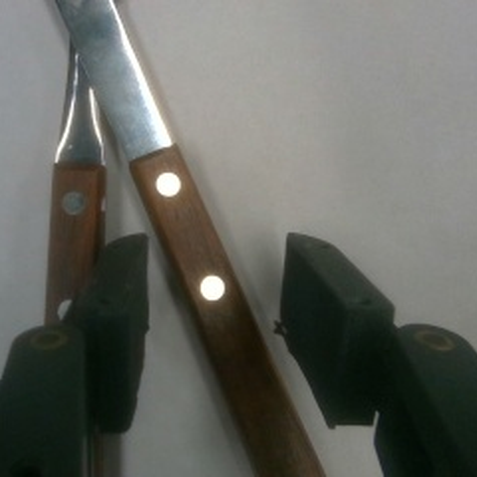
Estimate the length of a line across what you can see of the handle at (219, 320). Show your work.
Physical span ≈ 1.4 cm
Edges: (199, 330), (250, 307)
Apparent span = √((250 - 199)² + (330 - 307)²) = 56 px
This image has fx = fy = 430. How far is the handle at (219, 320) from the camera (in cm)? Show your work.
Distance = focal length · physical span / apparent span = 430 · 1.4 / 56 = 10.8 cm
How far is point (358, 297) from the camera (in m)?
0.072
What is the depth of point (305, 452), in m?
0.106
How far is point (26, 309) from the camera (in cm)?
11.8
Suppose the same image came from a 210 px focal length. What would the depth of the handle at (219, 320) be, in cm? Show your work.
Distance = focal length · physical span / apparent span = 210 · 1.4 / 56 = 5.2 cm
